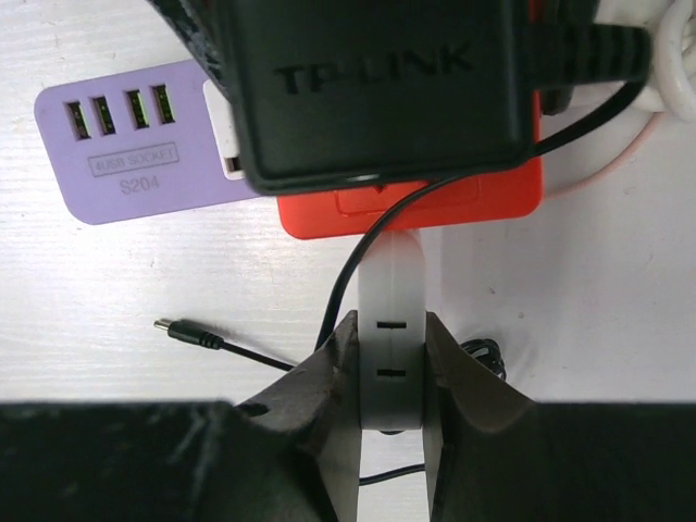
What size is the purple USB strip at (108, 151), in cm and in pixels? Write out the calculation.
Real size ~ 5.9 cm
Edge pixels: (52, 162), (212, 131)
Apparent size = sqrt((212 - 52)**2 + (162 - 131)**2) = 163 px
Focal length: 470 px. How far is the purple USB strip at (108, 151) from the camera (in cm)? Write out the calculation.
Depth = focal length * real size / apparent size = 470 * 5.9 / 163 = 17.0 cm
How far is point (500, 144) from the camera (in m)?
0.06
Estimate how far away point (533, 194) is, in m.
0.11
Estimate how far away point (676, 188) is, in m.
0.18
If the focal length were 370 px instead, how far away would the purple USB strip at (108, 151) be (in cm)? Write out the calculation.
Depth = focal length * real size / apparent size = 370 * 5.9 / 163 = 13.4 cm
